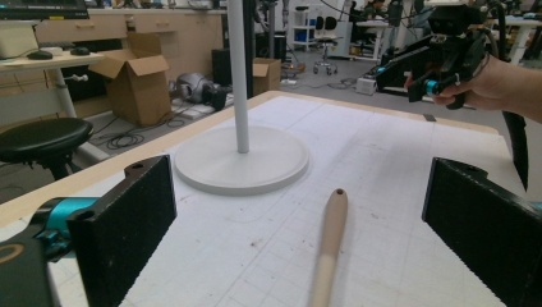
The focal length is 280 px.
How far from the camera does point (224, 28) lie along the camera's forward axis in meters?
3.204

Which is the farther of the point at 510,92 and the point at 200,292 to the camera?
the point at 510,92

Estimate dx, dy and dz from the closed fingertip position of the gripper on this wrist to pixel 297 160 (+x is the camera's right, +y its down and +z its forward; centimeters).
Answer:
(3.1, 0.5, 30.4)

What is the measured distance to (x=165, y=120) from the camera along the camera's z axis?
2.281 m

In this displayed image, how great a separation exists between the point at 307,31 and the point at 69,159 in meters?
3.837

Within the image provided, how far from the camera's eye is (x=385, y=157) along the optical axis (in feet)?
1.482

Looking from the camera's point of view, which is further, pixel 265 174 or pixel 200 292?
pixel 265 174

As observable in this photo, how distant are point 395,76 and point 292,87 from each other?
286.4 cm

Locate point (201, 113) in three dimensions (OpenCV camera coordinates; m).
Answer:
(-0.585, -0.337, 2.370)

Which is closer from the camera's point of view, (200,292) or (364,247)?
(200,292)

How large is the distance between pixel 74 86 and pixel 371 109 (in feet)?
7.848

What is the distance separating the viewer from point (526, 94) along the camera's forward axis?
0.352 meters

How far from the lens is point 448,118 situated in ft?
7.909

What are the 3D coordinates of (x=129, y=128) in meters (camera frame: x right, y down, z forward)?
(-1.085, -0.186, 2.138)

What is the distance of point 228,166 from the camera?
1.298ft

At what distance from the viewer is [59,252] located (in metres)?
0.062

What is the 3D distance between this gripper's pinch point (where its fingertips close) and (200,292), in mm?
174

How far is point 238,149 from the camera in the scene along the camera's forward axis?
433 millimetres

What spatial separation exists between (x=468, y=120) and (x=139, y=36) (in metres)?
2.832

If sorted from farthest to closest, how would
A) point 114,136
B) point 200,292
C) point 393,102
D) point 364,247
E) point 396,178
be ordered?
point 393,102 → point 114,136 → point 396,178 → point 364,247 → point 200,292

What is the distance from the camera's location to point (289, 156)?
42.8cm

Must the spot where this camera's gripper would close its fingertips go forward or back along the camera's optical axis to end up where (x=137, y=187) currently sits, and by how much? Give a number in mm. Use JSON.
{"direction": "back", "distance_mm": 40}

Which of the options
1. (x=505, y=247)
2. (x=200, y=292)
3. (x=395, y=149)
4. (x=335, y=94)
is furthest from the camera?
(x=335, y=94)

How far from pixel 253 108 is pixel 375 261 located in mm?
482

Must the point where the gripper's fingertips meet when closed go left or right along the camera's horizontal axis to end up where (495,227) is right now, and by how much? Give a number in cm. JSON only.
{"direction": "right", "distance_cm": 4.5}

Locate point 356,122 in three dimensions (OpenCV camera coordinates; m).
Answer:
(0.186, -0.066, 0.598)

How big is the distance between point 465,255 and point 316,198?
273 millimetres
